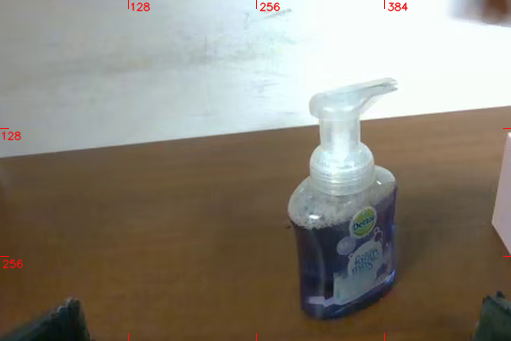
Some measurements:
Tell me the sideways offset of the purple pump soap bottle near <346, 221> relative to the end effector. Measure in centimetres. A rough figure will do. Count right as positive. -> 4
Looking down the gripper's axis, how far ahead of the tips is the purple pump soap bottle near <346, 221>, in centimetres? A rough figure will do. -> 15
